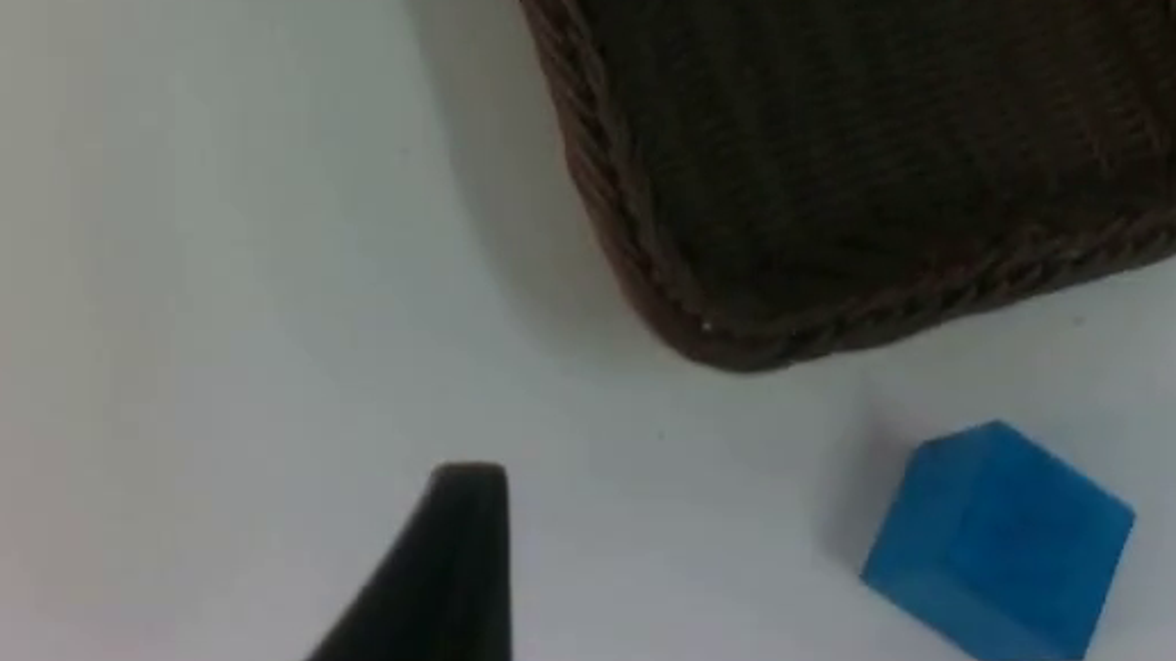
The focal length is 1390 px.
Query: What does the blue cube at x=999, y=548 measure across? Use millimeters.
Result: Something like 67 mm.
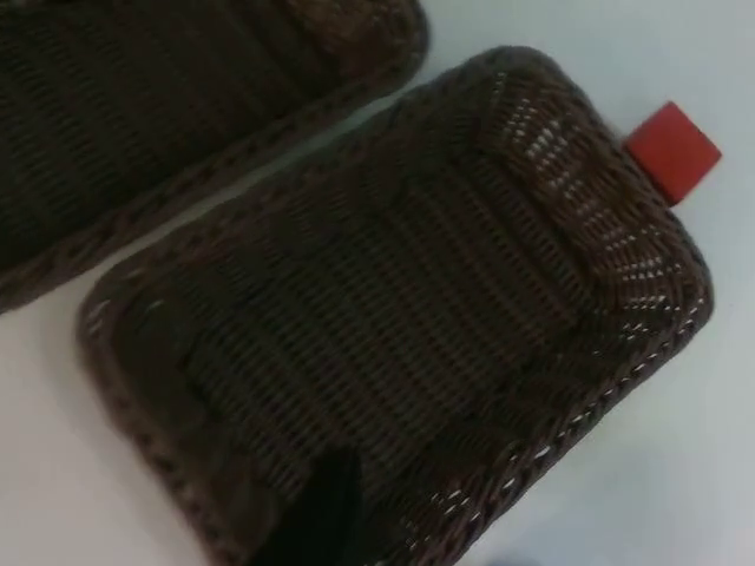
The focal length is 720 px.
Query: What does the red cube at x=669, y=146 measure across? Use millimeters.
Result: Something like 46 mm.
